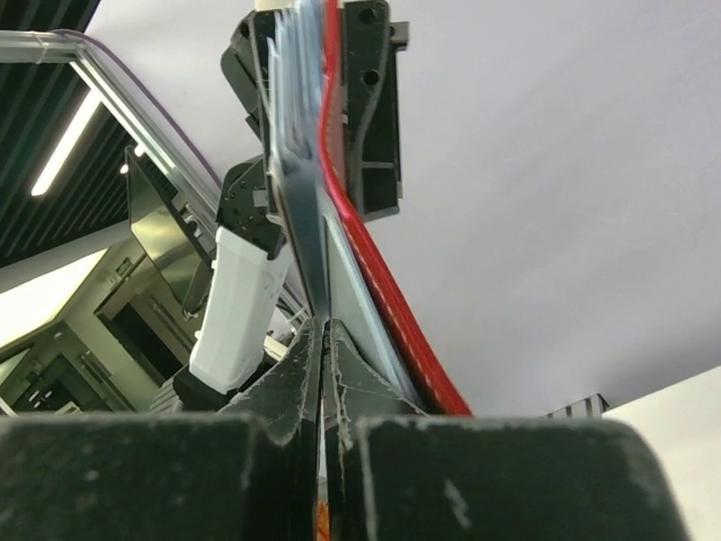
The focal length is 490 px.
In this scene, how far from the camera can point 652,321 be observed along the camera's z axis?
0.640 meters

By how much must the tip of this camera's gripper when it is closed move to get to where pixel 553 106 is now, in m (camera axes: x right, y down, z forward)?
(0.236, -0.209, 0.434)

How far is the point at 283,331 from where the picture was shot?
0.745 meters

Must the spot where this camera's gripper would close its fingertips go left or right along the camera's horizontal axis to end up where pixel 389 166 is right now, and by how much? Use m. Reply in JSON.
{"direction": "right", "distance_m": 0.026}

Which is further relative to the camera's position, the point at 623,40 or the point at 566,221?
the point at 566,221

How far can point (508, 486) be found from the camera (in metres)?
0.032

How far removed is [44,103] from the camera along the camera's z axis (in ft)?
8.455

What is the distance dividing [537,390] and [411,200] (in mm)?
337

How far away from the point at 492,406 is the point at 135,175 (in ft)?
2.090

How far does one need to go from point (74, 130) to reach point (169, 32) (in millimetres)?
2764

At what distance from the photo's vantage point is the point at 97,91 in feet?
2.467

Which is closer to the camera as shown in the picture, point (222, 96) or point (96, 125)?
point (222, 96)

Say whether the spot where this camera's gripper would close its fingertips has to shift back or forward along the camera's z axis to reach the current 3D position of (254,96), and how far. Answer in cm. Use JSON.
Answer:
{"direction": "forward", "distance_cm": 19.2}

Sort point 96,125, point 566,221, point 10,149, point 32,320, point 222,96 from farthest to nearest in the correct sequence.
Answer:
point 32,320 → point 96,125 → point 10,149 → point 222,96 → point 566,221

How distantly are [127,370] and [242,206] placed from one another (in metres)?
4.697

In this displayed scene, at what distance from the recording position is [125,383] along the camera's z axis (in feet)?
14.558

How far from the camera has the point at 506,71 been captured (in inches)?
22.96

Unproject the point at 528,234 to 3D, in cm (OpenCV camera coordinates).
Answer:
(21.8, -4.6, 64.9)

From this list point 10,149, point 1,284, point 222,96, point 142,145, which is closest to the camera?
point 222,96

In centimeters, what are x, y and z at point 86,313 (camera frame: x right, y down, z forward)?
(-257.9, 40.8, 439.0)

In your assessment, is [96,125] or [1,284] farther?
[1,284]

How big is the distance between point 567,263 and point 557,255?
16 millimetres

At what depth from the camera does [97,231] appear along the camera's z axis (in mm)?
4269

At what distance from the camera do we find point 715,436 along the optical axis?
519mm

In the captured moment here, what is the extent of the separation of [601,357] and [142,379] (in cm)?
459.3

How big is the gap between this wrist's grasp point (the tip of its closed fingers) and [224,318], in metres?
0.301

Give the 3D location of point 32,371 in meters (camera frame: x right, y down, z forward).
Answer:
(-3.004, 0.923, 4.225)
